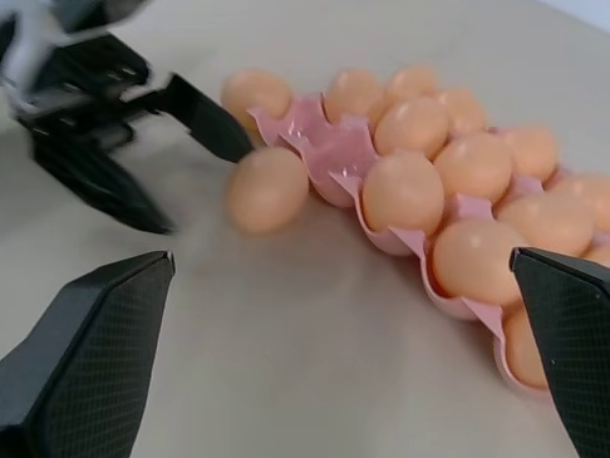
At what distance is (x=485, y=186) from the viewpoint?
256mm

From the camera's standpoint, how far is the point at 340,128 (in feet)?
0.958

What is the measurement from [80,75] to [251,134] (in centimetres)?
10.6

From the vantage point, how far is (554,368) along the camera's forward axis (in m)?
0.085

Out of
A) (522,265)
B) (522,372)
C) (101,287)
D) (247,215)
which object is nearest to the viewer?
(101,287)

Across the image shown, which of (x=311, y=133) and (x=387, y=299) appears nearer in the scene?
(x=387, y=299)

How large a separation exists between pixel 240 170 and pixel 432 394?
139mm

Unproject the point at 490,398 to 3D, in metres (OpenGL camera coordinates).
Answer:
(0.076, -0.069, -0.200)

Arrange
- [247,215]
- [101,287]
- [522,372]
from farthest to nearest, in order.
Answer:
[247,215] > [522,372] > [101,287]

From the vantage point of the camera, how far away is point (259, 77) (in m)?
0.320

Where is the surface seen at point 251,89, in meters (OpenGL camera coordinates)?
(-0.033, 0.088, -0.314)

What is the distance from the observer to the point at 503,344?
198 millimetres

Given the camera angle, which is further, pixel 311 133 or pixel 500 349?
pixel 311 133

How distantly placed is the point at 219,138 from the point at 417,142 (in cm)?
11.2

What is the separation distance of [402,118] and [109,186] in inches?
6.37

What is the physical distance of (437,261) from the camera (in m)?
0.226

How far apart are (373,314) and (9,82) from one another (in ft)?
0.675

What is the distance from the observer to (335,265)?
25.4 centimetres

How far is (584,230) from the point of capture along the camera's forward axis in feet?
0.754

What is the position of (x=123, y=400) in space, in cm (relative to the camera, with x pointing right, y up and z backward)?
(-2.8, -2.7, -7.7)

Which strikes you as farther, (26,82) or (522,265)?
(26,82)

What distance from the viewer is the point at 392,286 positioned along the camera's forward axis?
0.246 m
